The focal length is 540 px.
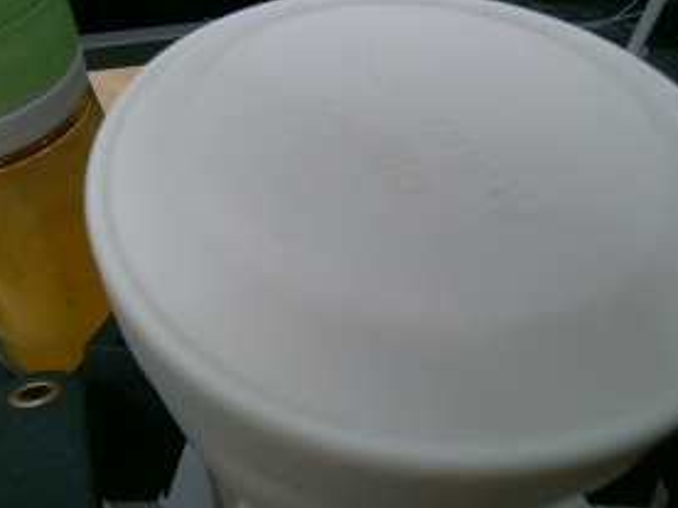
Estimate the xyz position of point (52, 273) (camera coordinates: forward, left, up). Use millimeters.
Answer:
(146, 81, -6)

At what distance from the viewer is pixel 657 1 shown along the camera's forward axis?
1779 mm

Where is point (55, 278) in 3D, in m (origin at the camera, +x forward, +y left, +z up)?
(0.148, 0.081, -0.007)

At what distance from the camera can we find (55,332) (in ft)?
0.527

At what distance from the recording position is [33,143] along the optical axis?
0.404ft

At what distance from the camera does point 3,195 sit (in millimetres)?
126

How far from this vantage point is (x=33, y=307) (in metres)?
0.152

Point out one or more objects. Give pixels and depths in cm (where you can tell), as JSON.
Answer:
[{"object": "orange jar", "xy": [23, 254], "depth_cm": 13.8}, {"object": "white lid", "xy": [431, 241]}]

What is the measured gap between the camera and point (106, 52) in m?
0.245

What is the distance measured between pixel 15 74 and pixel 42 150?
0.071 feet

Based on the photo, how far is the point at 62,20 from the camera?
0.391 feet

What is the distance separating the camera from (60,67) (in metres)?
0.120
